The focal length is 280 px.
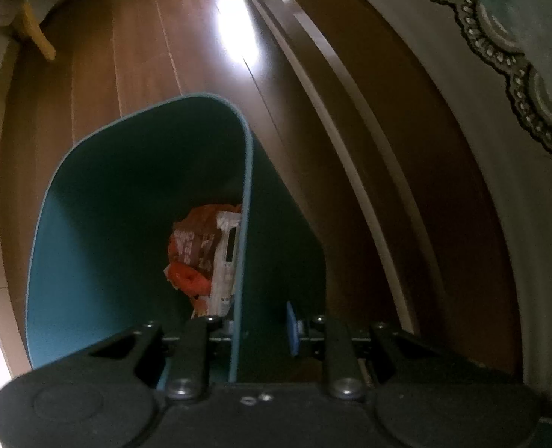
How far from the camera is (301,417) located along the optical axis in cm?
4.7

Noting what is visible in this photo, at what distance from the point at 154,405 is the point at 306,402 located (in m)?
0.033

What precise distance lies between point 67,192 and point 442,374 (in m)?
0.245

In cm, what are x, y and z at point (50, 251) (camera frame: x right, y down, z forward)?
(-17.3, 1.8, 16.2)

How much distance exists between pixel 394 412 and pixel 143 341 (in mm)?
73

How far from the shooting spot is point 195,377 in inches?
2.27

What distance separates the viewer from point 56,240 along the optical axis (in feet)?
0.551

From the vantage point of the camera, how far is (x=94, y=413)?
0.128ft

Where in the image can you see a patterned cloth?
(517, 59)

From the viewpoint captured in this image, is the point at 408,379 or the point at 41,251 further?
the point at 41,251

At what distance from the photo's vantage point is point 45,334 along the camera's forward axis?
140mm

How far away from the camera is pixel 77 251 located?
184mm

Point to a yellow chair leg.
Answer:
[40,41]

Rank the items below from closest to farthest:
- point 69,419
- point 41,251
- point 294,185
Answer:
point 69,419 < point 41,251 < point 294,185

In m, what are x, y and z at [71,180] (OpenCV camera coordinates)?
(-0.156, -0.036, 0.170)

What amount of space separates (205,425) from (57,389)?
38mm

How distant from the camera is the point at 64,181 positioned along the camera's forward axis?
0.167m

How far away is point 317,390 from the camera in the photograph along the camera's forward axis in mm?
55

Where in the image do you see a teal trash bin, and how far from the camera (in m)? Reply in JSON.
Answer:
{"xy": [95, 225], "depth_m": 0.196}
